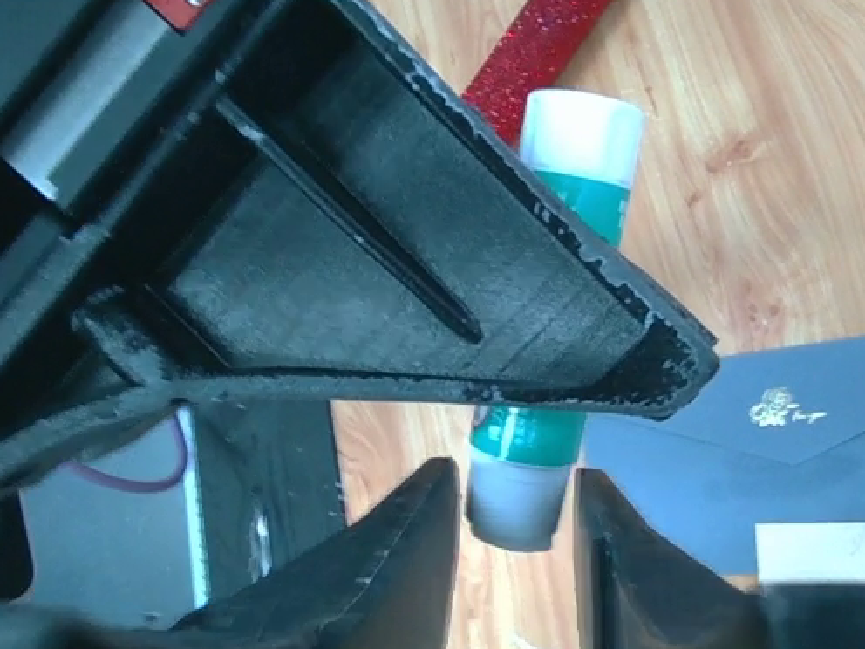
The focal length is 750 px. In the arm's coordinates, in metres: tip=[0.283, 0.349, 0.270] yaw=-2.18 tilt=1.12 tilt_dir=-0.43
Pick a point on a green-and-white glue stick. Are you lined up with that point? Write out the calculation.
Green-and-white glue stick: at (585, 126)
Where the gripper would land if lowered vertically: (715, 521)
Offset right in the image ≈ 0.030 m (measured in the arm's xy plane; from this camera angle, the point appears left of the landing spot)
Offset up in the image ≈ 0.046 m
Image right, in the arm's axes = (cos(yaw), sin(yaw)) = (cos(-2.18), sin(-2.18)) = (-0.572, -0.820)
Image up, in the arm's axes = (-sin(yaw), cos(yaw)) = (0.820, -0.572)
Move = offset right × image right + offset up × image up = 0.030 × (-0.572, -0.820) + 0.046 × (0.820, -0.572) = (0.021, -0.051) m
Goal = tip + move = (0.283, 0.349) + (0.021, -0.051) = (0.304, 0.298) m
Distance to move = √(0.021² + (-0.051)²) = 0.055 m
Lined up (within 0.02 m)? 0.055 ≥ 0.02, so no
